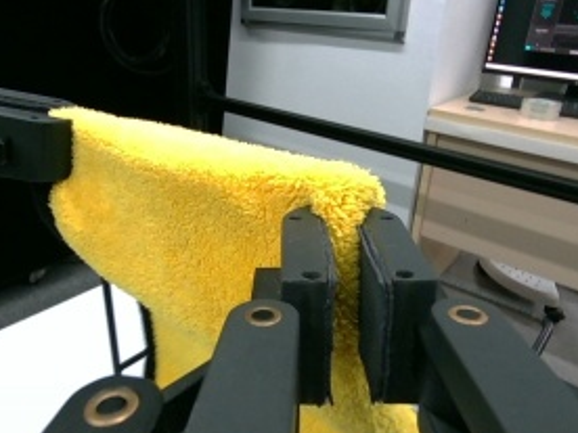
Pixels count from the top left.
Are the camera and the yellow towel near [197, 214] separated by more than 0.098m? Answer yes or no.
yes

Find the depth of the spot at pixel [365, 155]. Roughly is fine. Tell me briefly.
Around 1.5m.

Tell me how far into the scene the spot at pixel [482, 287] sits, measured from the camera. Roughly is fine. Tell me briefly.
Maybe 1.8m.

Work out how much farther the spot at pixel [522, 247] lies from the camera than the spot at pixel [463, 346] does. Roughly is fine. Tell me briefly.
Roughly 1.2m.

